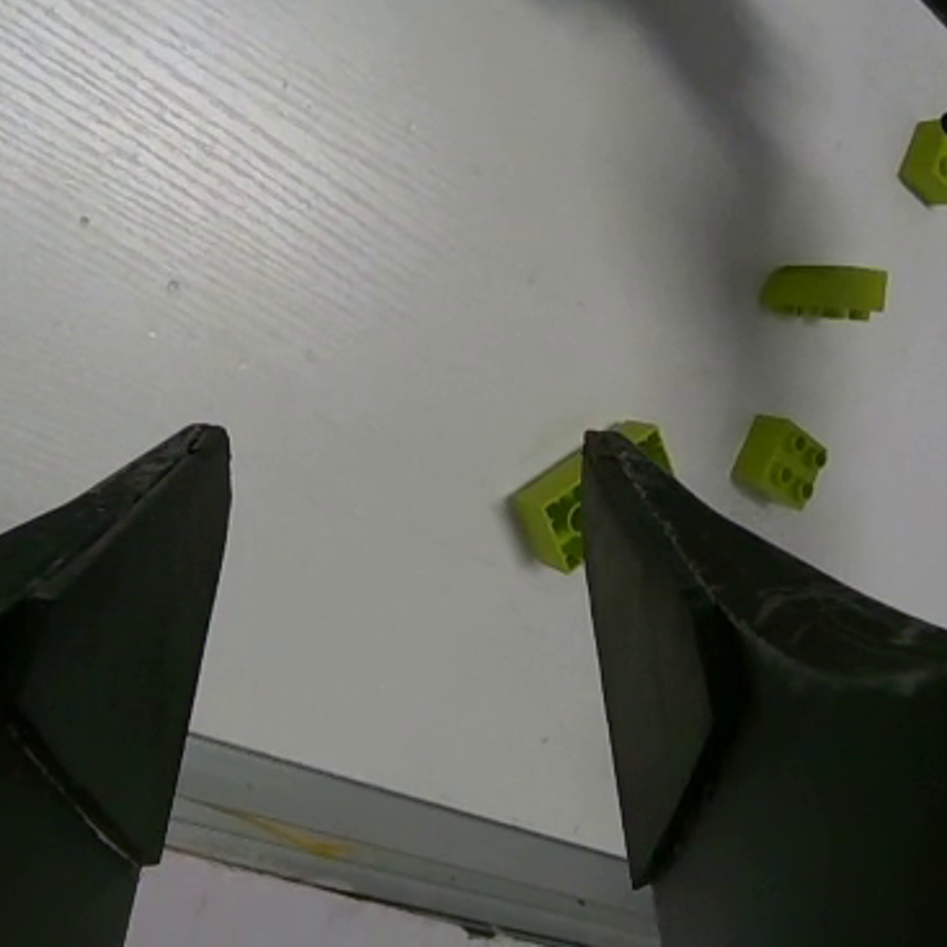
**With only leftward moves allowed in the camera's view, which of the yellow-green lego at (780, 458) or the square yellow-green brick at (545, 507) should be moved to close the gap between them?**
the yellow-green lego

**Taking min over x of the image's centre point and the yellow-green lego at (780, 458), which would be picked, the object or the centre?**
the centre

